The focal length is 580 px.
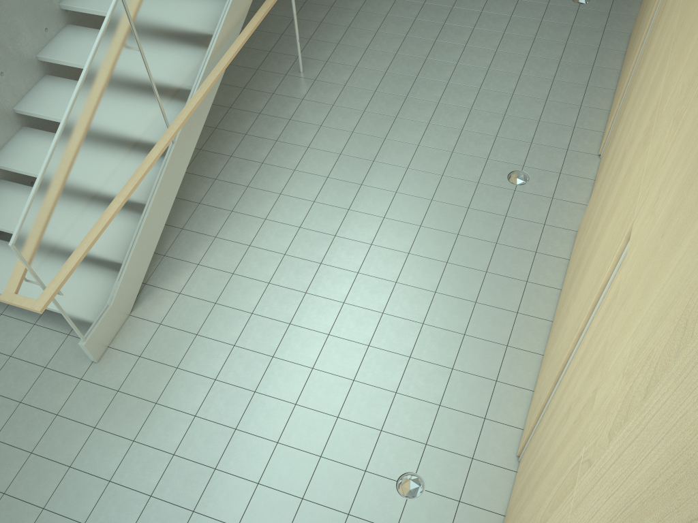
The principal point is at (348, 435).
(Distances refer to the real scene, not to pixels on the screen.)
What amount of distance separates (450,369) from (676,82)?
2.33m

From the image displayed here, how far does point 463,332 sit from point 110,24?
303cm

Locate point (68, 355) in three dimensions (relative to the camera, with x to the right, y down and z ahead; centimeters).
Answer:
(-215, -61, 444)

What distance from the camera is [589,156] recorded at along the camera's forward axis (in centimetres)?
514

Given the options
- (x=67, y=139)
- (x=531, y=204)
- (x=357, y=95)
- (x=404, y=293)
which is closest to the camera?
(x=67, y=139)

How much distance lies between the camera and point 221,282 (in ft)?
15.4

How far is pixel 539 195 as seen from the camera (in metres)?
4.95

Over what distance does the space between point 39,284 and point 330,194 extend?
2.57 metres

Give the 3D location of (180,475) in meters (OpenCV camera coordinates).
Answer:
(-1.14, 0.28, 3.93)

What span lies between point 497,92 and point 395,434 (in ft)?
12.7

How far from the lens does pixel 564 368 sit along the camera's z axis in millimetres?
2906

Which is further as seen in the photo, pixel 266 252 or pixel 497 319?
pixel 266 252

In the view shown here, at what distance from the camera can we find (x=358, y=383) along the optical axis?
4.19m

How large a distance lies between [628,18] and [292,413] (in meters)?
5.71

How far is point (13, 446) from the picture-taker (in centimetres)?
410

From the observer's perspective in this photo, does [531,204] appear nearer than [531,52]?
Yes

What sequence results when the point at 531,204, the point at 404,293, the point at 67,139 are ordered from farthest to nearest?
the point at 531,204 → the point at 404,293 → the point at 67,139

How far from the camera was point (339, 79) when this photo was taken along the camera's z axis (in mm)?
5831

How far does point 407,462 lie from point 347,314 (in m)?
1.33

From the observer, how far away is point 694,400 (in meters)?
0.90

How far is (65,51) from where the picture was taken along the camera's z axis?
16.1 ft

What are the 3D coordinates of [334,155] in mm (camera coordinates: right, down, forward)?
(-134, -2564, 5314)
